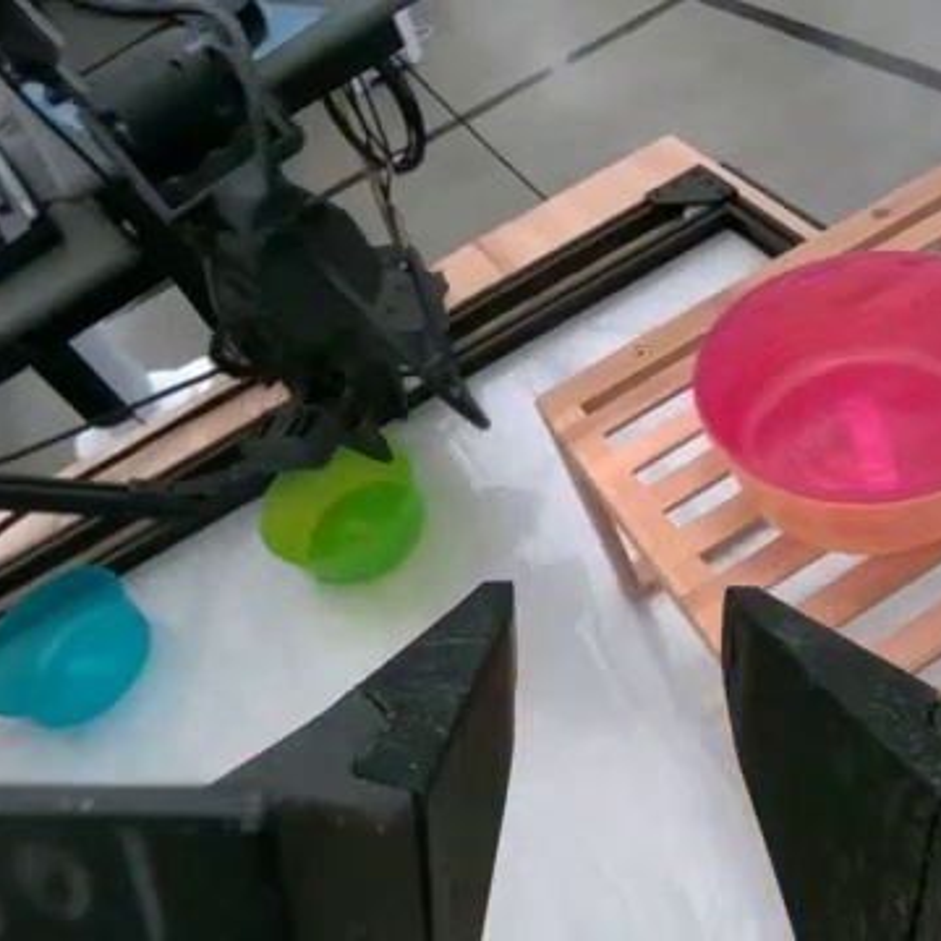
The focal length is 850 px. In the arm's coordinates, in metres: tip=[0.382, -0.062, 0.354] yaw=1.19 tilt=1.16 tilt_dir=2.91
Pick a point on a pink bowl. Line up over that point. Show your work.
Pink bowl: pixel (874, 393)
Where the gripper would land: below the picture
Gap right in the picture: about 0.069 m
Gap up in the picture: about 0.187 m
Picture right, in the arm's axes = (cos(yaw), sin(yaw)) = (cos(1.19), sin(1.19)) = (0.372, 0.928)
Picture up, in the arm's axes = (-sin(yaw), cos(yaw)) = (-0.928, 0.372)
Move = gap right * picture right + gap up * picture up = 0.069 * (0.372, 0.928) + 0.187 * (-0.928, 0.372) = (-0.148, 0.134) m
Target = tip + move = (0.382, -0.062) + (-0.148, 0.134) = (0.234, 0.072) m
Distance to move = sqrt((-0.148)^2 + 0.134^2) = 0.200 m
Lined up already (within 0.02 m)? 0.200 >= 0.02, so no
